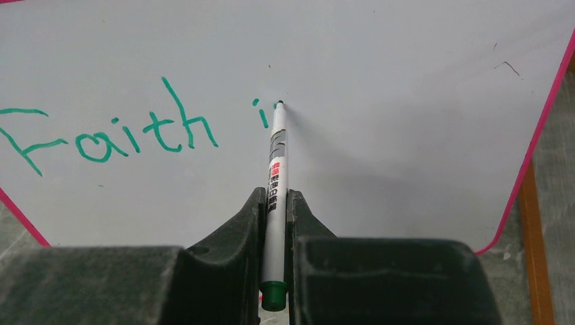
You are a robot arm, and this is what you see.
Seen from the camera, the spot at pixel (105, 119) lies at a depth of 0.19 metres.
In the real scene, the spot at pixel (259, 296) and the spot at pixel (153, 195) are separated by 0.16 metres, point to point.
Comparing the spot at pixel (259, 296) with the spot at pixel (153, 195), the nearer to the camera is the spot at pixel (259, 296).
Straight-line distance, the spot at pixel (138, 40) to the spot at pixel (206, 70): 0.04 metres.
Along the camera's viewing axis, the spot at pixel (394, 32) is 0.18 metres out.
The range from the camera to the spot at pixel (138, 40) is 0.17 metres.
The camera depth at the spot at pixel (206, 70) is 0.18 metres.
Measured from the camera, the spot at pixel (260, 143) is 0.21 metres away.
